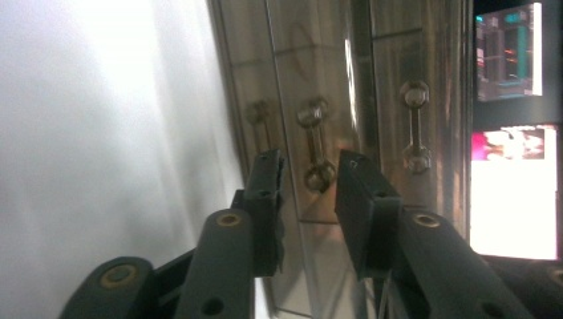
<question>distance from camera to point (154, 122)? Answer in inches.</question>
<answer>4.3 in</answer>
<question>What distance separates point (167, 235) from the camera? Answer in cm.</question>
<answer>11.3 cm</answer>
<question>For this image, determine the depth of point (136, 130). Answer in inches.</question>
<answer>4.0 in</answer>
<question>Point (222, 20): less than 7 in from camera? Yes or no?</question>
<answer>yes</answer>
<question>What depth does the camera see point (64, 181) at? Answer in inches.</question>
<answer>3.2 in</answer>
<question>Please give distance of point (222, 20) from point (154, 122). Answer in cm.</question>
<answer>6.3 cm</answer>
